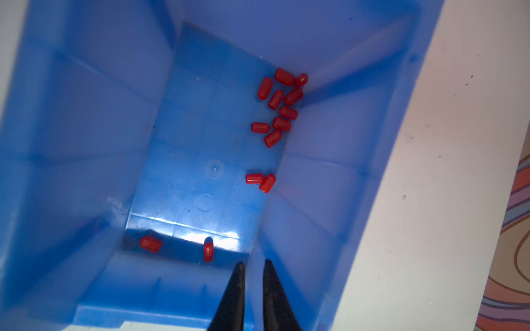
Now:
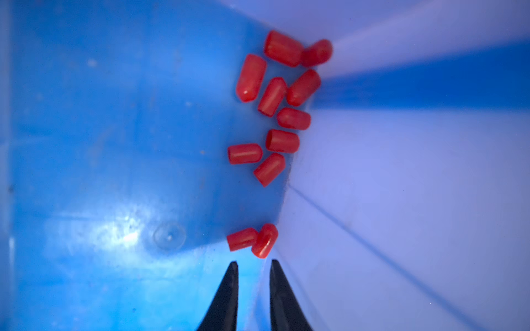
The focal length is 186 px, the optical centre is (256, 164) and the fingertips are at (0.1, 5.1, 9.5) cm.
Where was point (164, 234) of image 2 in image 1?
[212, 167]
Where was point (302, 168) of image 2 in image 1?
[292, 140]
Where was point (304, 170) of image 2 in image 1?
[293, 141]
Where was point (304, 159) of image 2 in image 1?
[293, 135]
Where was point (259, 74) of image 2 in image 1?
[269, 87]
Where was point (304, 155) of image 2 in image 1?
[294, 133]
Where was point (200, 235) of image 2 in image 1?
[231, 172]
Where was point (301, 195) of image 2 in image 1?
[291, 155]
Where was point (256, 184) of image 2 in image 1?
[265, 148]
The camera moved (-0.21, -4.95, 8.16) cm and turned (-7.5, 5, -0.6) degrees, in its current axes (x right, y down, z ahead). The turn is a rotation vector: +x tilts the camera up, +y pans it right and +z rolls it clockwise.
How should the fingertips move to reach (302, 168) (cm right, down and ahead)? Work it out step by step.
Same point in image 1: (292, 140)
Lens distortion: small
Corrected for the turn = (292, 140) rotated by (7.5, -5, 0.6) degrees = (276, 115)
Disparity in y = 115 - 168 = -53 px
Pixels from centre = 115 - 164 = -49 px
Depth = (focal length × move down - pixels from centre × move ahead) / disparity = (186 × (-4.95) - (-49) × 8.16) / (-53) = (-920.7 - (-399.84)) / (-53) = -520.86 / (-53) = 9.8 cm
Right of the camera = (x - centre x) × depth / focal length = (302 - 256) × 9.8 / 186 = 2.4 cm
Down from the camera = (y - centre y) × depth / focal length = (168 - 164) × 9.8 / 186 = 0.2 cm
Offset = (right, down, depth) - fingertips = (2.4, 0.2, 9.8) - (0.1, 5.1, 9.5) = (2.3, -4.9, 0.3) cm
Would the fingertips close on that exact spot? no
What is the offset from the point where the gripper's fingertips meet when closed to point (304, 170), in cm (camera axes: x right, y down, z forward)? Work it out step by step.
Same point in image 1: (293, 141)
Lens distortion: small
Corrected for the turn = (293, 141) rotated by (7.5, -5, 0.6) degrees = (277, 117)
Disparity in y = 117 - 170 = -53 px
Pixels from centre = 117 - 164 = -47 px
Depth = (focal length × move down - pixels from centre × move ahead) / disparity = (186 × (-4.95) - (-47) × 8.16) / (-53) = (-920.7 - (-383.52)) / (-53) = -537.18 / (-53) = 10.1 cm
Right of the camera = (x - centre x) × depth / focal length = (304 - 256) × 10.1 / 186 = 2.6 cm
Down from the camera = (y - centre y) × depth / focal length = (170 - 164) × 10.1 / 186 = 0.3 cm
Offset = (right, down, depth) - fingertips = (2.6, 0.3, 10.1) - (0.1, 5.1, 9.5) = (2.5, -4.8, 0.6) cm
Would the fingertips close on that exact spot? no
